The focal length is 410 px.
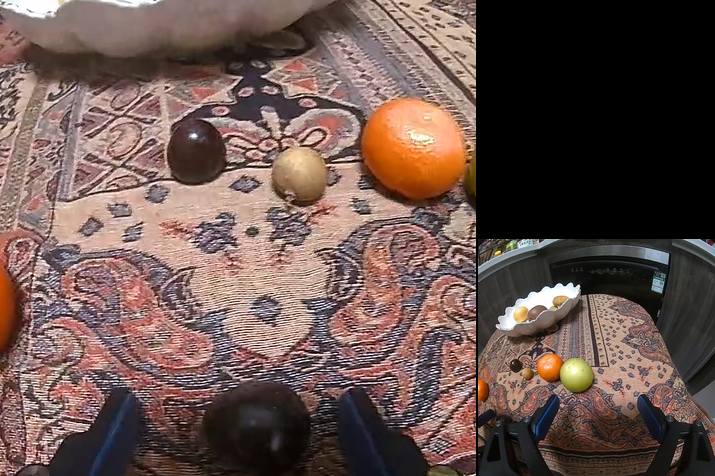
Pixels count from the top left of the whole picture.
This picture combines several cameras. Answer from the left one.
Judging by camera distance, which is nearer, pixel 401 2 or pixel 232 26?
pixel 232 26

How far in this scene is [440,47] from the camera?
0.258 m

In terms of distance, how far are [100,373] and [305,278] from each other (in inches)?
3.13

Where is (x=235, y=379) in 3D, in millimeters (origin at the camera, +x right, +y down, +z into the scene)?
(-1, 45, 125)

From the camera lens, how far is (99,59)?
26.0 centimetres

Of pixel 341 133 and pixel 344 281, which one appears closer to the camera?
pixel 344 281

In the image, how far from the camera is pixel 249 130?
0.662 ft

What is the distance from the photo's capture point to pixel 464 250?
0.502ft

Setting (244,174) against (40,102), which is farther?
(40,102)

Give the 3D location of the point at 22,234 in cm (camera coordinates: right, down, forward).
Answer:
(-9.6, -0.4, 16.6)

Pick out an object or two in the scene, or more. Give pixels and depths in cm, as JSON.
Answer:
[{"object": "small tan fruit", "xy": [299, 175], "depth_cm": 15.9}, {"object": "dark purple round fruit", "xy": [257, 429], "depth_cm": 9.9}]

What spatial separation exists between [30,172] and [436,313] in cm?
19.8

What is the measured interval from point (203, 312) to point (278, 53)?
0.188 metres

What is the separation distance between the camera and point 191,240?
0.161 metres

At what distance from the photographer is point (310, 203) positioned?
17.0 cm

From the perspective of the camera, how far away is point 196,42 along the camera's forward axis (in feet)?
0.720

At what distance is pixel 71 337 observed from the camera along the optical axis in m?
0.135

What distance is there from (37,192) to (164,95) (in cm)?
9.0
